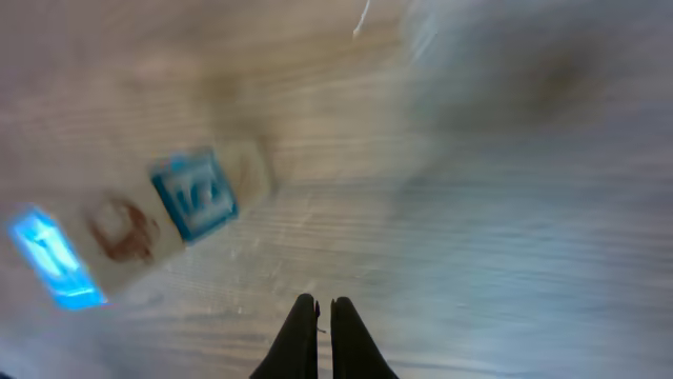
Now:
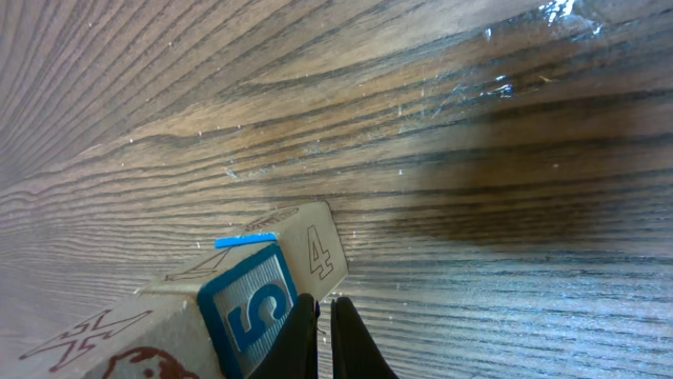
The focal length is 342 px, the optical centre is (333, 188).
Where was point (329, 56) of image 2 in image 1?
[258, 34]
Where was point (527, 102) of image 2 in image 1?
[377, 81]
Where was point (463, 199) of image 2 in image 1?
[342, 143]
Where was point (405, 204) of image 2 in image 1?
[307, 145]
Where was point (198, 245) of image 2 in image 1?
hidden
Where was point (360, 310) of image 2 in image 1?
[279, 222]
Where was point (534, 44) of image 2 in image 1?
[381, 44]
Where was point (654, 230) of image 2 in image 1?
[441, 165]
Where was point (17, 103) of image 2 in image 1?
out of view
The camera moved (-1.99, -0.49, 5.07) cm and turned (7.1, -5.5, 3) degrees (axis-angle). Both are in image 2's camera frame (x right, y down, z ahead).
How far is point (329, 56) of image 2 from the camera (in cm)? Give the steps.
Match in image 1: (258, 34)
Lens distortion: small
Without the rotation = (258, 34) rotated by (-7.1, 5.5, -3) degrees = (288, 88)
Shift in x = 288 - 329 = -41 px
Pixels from centre = 288 - 333 = -45 px
Depth = (focal length * move right - pixels from centre * move ahead) / shift = (342 * (-1.99) - (-45) * 5.07) / (-41) = (-680.58 - (-228.15)) / (-41) = -452.43 / (-41) = 11.0 cm
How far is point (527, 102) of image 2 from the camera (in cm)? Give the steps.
Match in image 1: (377, 81)
Lens distortion: small
Without the rotation = (377, 81) rotated by (-7.1, 5.5, -3) degrees = (404, 122)
Shift in x = 404 - 527 = -123 px
Pixels from centre = 404 - 333 = 71 px
Depth = (focal length * move right - pixels from centre * move ahead) / shift = (342 * (-1.99) - 71 * 5.07) / (-123) = (-680.58 - 359.97) / (-123) = -1040.55 / (-123) = 8.5 cm
